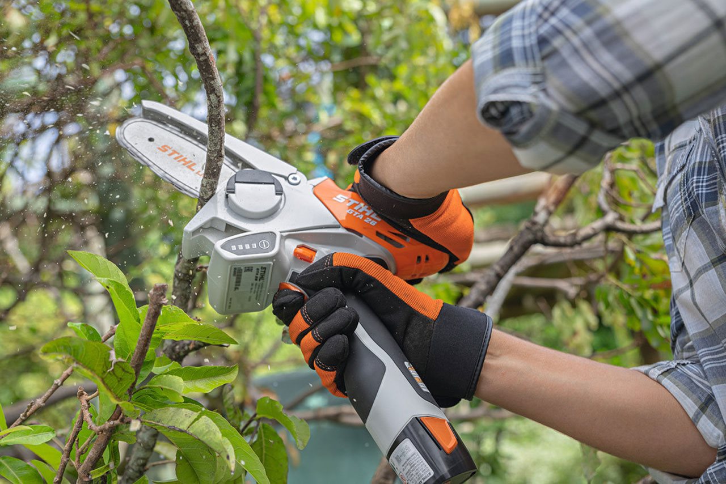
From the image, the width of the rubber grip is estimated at 0.053 m.
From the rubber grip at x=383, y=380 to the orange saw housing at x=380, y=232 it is 0.126 m.
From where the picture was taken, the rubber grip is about 0.586 m away.
